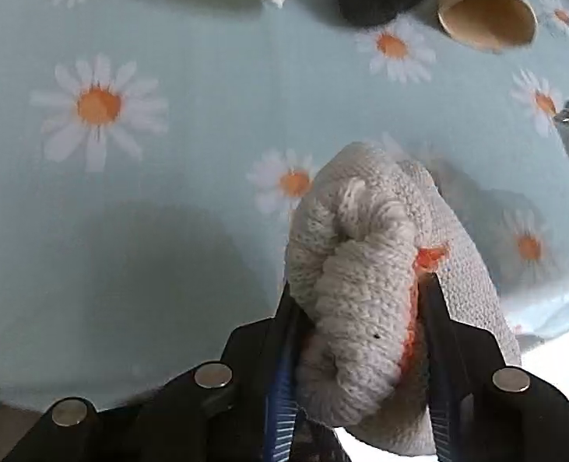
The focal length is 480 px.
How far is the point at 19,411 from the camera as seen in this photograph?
0.159m

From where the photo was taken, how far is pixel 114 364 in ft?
0.577

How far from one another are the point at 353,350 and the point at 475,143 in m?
0.227

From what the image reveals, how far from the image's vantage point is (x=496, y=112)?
11.42 inches

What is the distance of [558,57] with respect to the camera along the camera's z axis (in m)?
0.347

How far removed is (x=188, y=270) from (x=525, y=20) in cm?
28.4

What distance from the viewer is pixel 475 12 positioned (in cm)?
30.4

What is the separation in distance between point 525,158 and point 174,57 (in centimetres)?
22.4

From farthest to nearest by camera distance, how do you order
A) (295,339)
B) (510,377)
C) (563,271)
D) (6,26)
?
(563,271) → (6,26) → (295,339) → (510,377)

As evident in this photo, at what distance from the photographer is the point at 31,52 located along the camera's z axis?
211 millimetres

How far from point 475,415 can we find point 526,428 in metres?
0.010

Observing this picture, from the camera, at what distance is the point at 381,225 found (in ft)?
0.311

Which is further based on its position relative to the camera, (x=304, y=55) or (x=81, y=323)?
(x=304, y=55)

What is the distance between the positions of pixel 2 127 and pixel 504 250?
266mm

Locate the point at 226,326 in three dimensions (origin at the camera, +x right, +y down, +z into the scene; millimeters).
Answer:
(-24, 39, 194)

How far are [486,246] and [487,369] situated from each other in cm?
18.1

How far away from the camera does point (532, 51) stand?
33.6 centimetres

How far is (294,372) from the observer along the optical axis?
96 millimetres

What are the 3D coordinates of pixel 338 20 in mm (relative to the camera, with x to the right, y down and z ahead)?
(31, -131, 280)

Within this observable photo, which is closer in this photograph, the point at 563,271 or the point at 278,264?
the point at 278,264

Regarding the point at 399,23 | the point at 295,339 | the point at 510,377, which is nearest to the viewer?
the point at 510,377

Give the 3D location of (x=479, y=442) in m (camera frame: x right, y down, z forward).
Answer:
(0.029, 0.035, 0.067)

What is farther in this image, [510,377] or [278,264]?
[278,264]
